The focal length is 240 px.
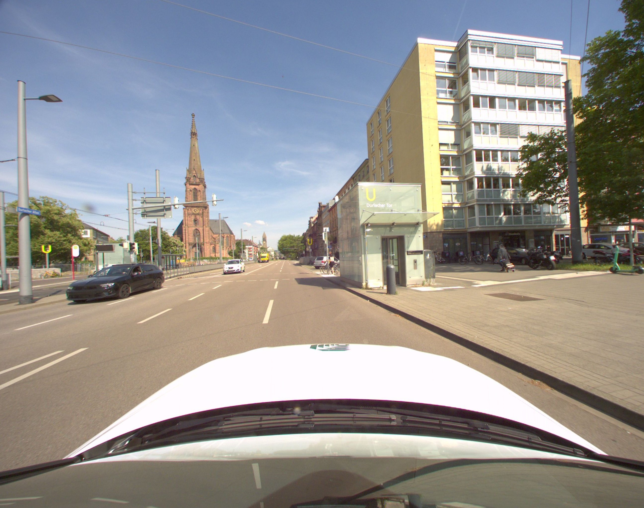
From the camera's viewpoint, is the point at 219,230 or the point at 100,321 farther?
the point at 219,230

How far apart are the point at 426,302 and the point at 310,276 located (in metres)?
10.8

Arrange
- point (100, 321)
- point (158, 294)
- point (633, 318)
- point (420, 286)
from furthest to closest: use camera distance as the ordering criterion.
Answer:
1. point (158, 294)
2. point (420, 286)
3. point (100, 321)
4. point (633, 318)

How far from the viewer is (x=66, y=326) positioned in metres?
5.91

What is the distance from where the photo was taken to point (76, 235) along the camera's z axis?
77.4 m

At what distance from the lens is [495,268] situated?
1522 centimetres

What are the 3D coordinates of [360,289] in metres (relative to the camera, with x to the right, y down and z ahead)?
(1.32, 1.41, 9.33)

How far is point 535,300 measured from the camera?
258 inches

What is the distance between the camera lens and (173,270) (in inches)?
874

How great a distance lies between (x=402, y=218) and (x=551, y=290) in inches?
207

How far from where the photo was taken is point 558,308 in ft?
18.6

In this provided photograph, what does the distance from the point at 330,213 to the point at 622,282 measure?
68475 mm

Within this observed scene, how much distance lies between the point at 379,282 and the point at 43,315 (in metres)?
11.4

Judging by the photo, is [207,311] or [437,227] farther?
[437,227]

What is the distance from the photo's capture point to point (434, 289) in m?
8.92

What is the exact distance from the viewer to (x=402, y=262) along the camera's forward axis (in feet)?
33.4

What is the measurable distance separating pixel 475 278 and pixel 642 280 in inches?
192

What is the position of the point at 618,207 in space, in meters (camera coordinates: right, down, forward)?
(14.06, -2.16, 11.61)

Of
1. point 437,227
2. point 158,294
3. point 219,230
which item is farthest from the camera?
point 219,230

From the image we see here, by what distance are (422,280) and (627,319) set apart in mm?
5796

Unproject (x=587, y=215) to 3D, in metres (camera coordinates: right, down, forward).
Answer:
(16.55, -2.32, 15.30)

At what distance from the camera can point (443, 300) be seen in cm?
690

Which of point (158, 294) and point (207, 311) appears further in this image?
point (158, 294)
